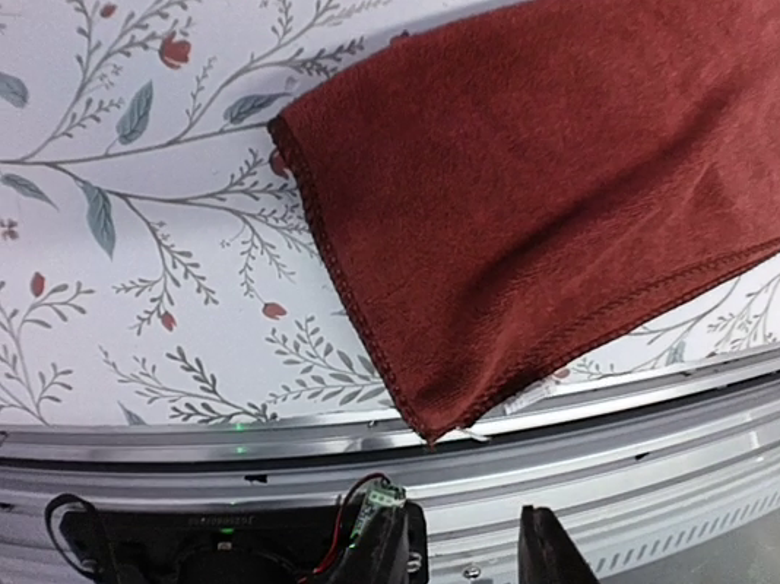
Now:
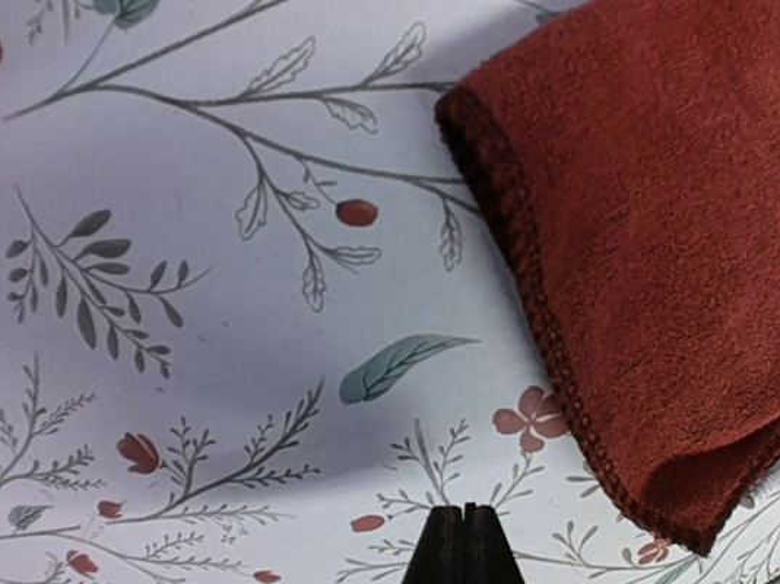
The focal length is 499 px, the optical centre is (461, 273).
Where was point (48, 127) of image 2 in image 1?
out of view
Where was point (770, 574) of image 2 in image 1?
[765, 336]
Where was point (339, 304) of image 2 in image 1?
out of view
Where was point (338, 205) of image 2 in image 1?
out of view
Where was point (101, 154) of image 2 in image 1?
out of view
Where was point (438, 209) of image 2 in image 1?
out of view
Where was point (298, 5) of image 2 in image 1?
out of view
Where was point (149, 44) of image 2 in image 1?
out of view
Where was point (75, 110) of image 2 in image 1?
out of view
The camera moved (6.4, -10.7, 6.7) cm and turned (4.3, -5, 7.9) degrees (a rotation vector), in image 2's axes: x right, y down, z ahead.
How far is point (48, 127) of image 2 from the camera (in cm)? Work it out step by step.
In image 1: out of view, so can't triangulate
Estimated depth ~ 7.7 cm
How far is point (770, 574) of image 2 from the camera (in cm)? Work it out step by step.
In image 1: (765, 336)
Lens distortion: too large to triangulate
Estimated depth ~ 16.5 cm
